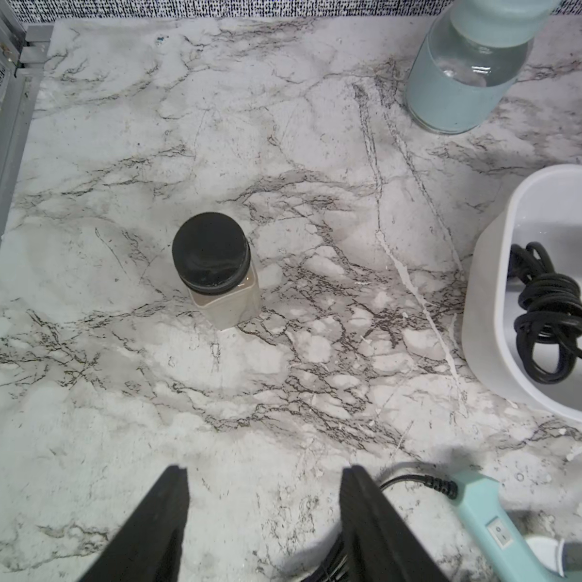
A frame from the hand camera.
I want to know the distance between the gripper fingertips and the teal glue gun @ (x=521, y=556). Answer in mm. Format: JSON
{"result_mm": 231}

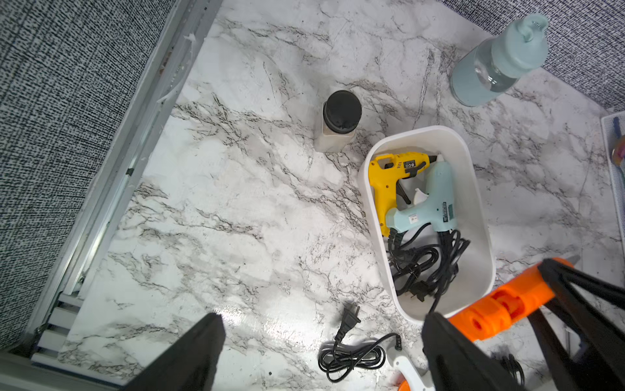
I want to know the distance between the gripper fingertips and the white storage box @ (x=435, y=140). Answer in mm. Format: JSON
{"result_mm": 308}

